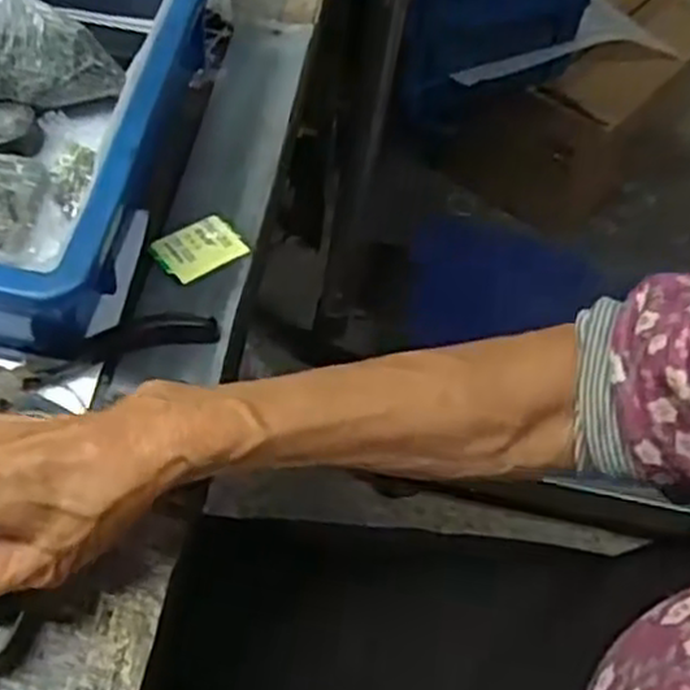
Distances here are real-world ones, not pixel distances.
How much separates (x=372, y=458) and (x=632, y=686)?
0.120 metres

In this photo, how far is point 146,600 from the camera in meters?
0.341

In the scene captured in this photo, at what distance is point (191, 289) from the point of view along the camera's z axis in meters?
0.443

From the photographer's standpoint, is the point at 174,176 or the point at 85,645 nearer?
the point at 85,645

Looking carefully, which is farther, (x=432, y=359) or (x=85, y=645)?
(x=432, y=359)

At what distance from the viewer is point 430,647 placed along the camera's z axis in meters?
0.458

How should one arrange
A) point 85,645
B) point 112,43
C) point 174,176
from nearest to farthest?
point 85,645
point 174,176
point 112,43

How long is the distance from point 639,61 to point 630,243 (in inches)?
12.13

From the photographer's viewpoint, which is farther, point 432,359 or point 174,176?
point 174,176

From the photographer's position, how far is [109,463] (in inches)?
11.88

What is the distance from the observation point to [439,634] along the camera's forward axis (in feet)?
1.502

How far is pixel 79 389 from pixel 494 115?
1105 mm

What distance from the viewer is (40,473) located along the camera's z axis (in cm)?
29.1

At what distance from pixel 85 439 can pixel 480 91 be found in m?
1.143

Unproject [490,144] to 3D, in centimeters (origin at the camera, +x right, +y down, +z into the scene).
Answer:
(22.2, -32.2, 143.1)

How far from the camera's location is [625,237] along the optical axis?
162.1 centimetres

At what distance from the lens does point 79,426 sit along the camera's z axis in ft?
1.013

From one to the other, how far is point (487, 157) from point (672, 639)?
1207 millimetres

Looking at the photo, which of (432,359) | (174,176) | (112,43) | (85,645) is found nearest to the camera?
(85,645)

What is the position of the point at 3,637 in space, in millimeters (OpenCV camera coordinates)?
(-134, 114, 321)

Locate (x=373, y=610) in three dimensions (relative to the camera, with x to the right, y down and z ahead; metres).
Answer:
(0.012, 0.138, 0.460)

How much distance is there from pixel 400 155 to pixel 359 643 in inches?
41.32

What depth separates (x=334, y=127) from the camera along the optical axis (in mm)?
1277
